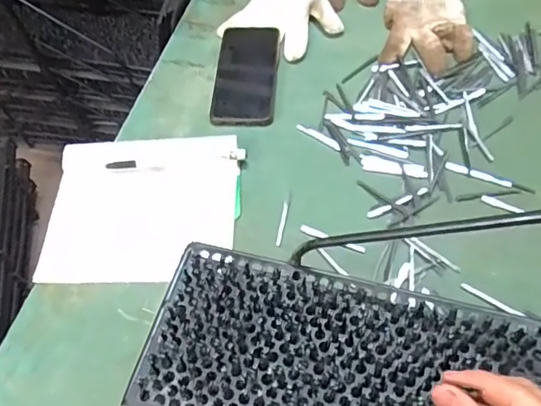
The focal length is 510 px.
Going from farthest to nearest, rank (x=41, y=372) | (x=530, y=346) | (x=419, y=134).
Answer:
(x=419, y=134) → (x=41, y=372) → (x=530, y=346)

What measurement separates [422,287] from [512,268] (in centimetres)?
9.1

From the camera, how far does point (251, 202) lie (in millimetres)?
550

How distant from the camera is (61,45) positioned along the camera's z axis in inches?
43.79

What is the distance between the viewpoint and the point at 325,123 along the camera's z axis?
60.9cm

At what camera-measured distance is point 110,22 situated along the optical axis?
1166 millimetres

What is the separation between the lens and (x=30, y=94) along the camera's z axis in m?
1.28

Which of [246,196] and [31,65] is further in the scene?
[31,65]

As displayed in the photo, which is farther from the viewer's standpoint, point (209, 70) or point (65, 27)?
point (65, 27)

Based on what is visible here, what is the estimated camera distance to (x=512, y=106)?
60.6 centimetres

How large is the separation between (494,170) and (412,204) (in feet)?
0.34

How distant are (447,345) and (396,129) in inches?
11.26

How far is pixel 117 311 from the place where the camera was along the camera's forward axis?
0.49 meters

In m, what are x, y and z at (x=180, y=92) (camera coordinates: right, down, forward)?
(-0.113, -0.140, 0.645)

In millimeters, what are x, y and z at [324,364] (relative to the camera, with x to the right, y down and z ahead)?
(40, 119, 379)

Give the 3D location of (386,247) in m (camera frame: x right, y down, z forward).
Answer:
(0.115, 0.044, 0.507)

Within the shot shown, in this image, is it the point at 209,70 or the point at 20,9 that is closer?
the point at 209,70

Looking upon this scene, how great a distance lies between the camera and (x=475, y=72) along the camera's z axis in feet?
2.09

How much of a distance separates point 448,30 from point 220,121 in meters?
0.32

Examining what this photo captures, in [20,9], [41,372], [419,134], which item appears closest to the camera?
[41,372]

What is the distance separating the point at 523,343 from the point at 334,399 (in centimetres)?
14.5

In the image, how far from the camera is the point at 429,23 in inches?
26.55

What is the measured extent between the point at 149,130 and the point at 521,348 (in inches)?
17.65
